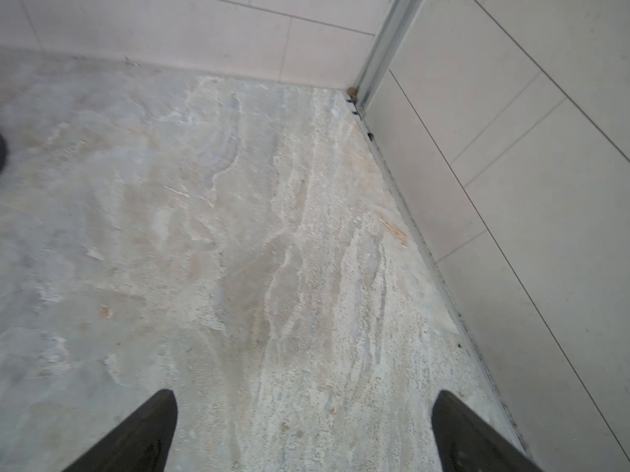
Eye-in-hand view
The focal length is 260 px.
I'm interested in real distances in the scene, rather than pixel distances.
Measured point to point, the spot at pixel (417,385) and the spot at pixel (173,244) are 27.6cm apart.
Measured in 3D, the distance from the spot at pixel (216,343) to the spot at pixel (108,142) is 24.2cm.
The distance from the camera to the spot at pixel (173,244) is 25.3cm.
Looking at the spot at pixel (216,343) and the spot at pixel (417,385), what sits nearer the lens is the spot at pixel (216,343).
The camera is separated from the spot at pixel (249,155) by 34.4cm.
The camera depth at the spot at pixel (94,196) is 25.1cm.
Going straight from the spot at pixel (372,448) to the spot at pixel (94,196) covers 33.9cm.
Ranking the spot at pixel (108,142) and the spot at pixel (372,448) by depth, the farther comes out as the spot at pixel (108,142).
